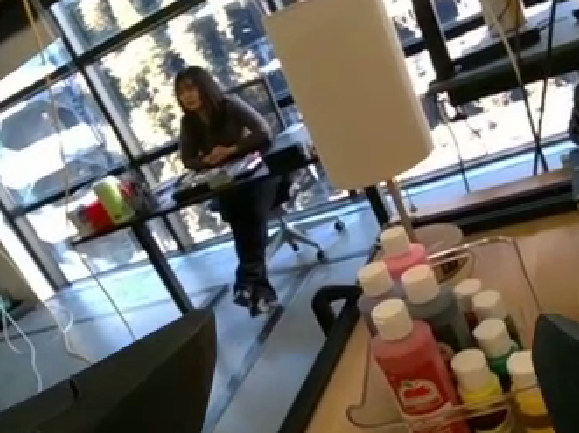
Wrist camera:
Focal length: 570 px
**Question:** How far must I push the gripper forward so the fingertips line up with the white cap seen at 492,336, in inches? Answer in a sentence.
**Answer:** In the pointing direction, the distance still to close between the jaws and the white cap seen at 492,336 is 12.4 in.

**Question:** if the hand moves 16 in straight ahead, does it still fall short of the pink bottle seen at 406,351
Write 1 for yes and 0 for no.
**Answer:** 0

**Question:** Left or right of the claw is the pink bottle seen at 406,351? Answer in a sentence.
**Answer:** Measured against the claw, the pink bottle seen at 406,351 lies right.

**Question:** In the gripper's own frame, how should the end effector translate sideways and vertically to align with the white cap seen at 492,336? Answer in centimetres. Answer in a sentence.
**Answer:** To line the gripper up with the white cap seen at 492,336 in its own frame, it should move 13.1 cm to the right and 18.1 cm down.

